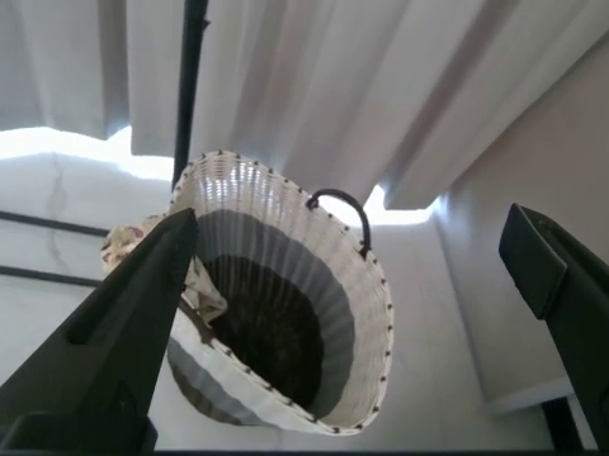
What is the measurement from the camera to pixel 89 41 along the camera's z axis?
0.953m

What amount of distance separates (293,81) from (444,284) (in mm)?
802

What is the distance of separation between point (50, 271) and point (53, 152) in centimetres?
36.1

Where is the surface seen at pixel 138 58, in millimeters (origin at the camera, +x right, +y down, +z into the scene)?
(-394, -403, 982)

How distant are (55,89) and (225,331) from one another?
0.748 meters

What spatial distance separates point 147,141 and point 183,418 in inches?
29.33

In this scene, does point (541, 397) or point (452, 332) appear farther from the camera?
point (452, 332)

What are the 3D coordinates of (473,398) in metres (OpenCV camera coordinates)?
(0.489, 0.494, 1.158)

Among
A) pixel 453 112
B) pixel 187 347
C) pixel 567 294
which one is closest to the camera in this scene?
pixel 567 294

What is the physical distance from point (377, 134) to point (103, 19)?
0.717m

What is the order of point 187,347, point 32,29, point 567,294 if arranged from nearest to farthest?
point 567,294 → point 187,347 → point 32,29

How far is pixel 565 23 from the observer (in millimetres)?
912

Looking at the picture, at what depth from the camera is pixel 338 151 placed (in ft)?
3.894

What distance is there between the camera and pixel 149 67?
39.32 inches

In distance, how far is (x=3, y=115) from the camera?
1.079 metres

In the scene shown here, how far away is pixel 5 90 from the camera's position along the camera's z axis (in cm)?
103.5

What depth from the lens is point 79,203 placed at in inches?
43.43

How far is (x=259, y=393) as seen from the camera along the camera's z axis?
1.887 feet

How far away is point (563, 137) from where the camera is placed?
1.096m

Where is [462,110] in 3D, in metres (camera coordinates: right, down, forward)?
(0.435, -0.324, 1.111)

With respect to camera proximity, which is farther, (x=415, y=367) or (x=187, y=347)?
(x=415, y=367)

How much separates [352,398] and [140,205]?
0.798 m

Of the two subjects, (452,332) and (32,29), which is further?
(452,332)
